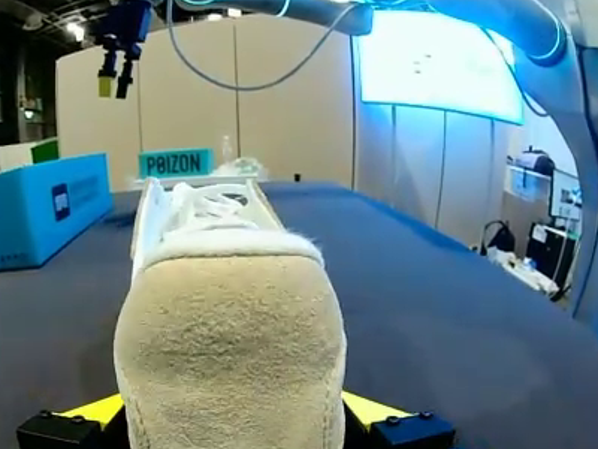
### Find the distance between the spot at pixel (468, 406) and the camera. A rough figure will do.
roughly 154 mm

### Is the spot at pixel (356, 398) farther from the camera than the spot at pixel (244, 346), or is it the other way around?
the spot at pixel (356, 398)

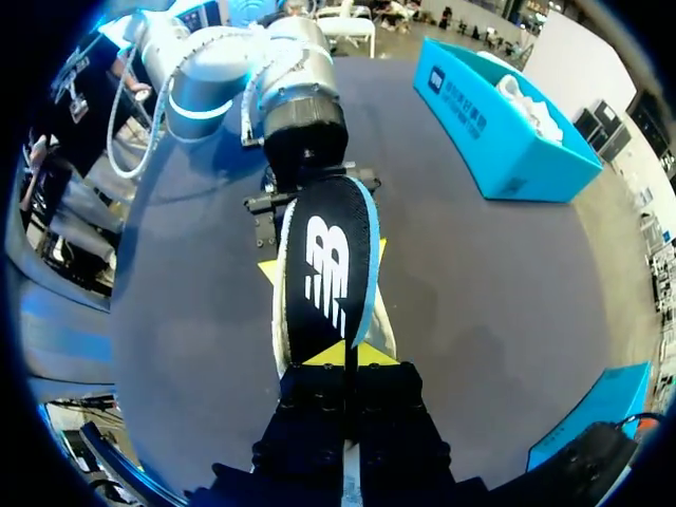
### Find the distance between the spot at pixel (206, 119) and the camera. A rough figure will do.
roughly 201 mm

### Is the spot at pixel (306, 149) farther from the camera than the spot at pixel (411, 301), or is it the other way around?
the spot at pixel (411, 301)

